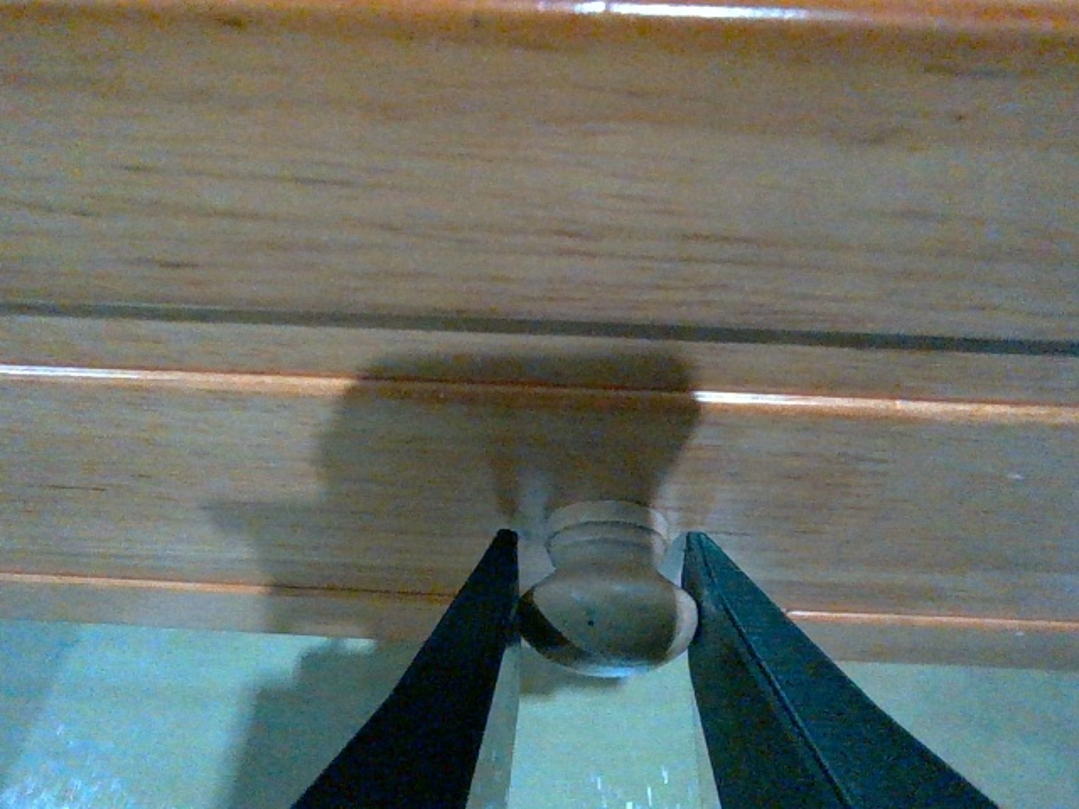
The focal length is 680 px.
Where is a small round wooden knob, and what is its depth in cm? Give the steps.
Position in the image: (602, 594)
Endpoints: (608, 501), (608, 675)
Span in pixels = 675 - 501 = 174 px
True span ≈ 2.2 cm
Distance from the camera = focal length * true span / span in pixels = 680 * 2.2 / 174 = 8.6 cm
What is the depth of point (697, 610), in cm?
8.5
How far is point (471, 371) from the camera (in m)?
0.073
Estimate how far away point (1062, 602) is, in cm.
12.4
